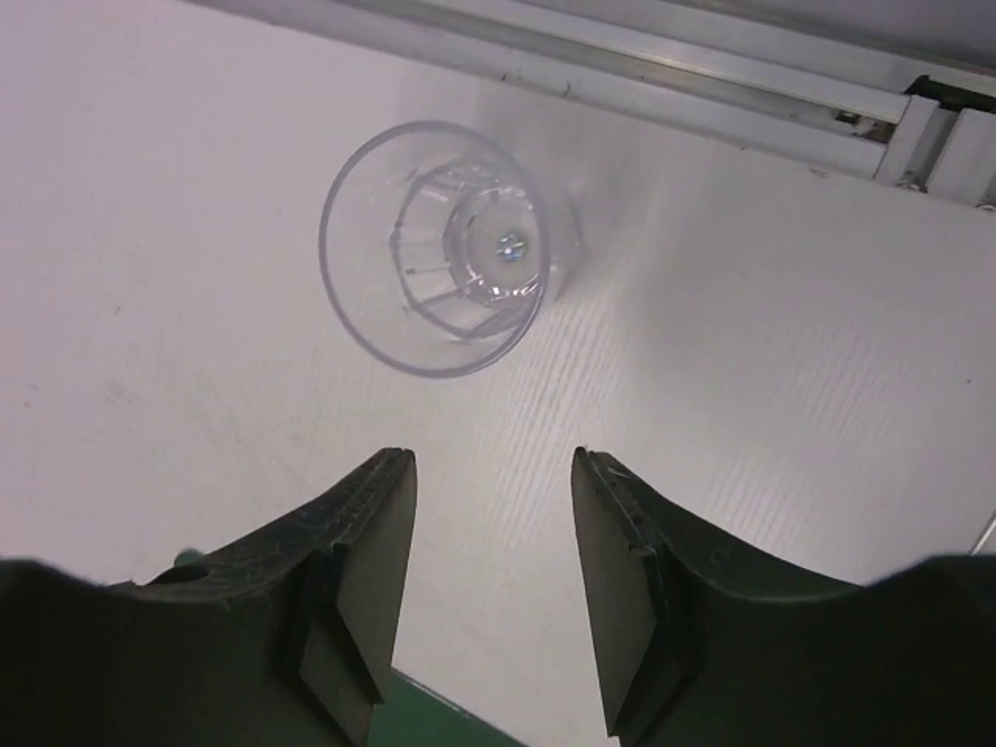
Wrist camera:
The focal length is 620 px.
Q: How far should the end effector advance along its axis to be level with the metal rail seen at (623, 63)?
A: 18.5 cm
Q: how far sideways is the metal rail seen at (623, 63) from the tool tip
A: right: 5.8 cm
